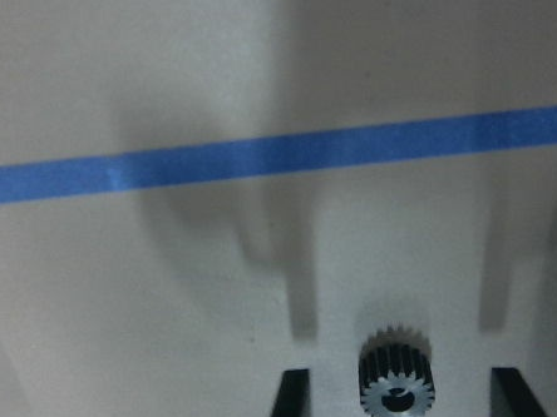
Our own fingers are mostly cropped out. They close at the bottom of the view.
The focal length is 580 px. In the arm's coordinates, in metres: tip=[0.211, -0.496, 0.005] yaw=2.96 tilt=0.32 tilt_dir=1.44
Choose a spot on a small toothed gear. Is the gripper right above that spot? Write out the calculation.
Small toothed gear: at (395, 381)
Where the gripper would land: (398, 391)
Error right in the image ≈ -0.001 m
Error up in the image ≈ 0.004 m
Image right, in the arm's axes = (cos(yaw), sin(yaw)) = (cos(2.96), sin(2.96)) = (-0.984, 0.181)
Image up, in the arm's axes = (-sin(yaw), cos(yaw)) = (-0.181, -0.984)
Move = error right × image right + error up × image up = -0.001 × (-0.984, 0.181) + 0.004 × (-0.181, -0.984) = (0.000, -0.004) m
New position = tip + move = (0.211, -0.496) + (0.000, -0.004) = (0.211, -0.500) m
Length of the move = √(0.000² + (-0.004)²) = 0.004 m
Lined up (within 0.02 m)? 0.004 < 0.02, so yes
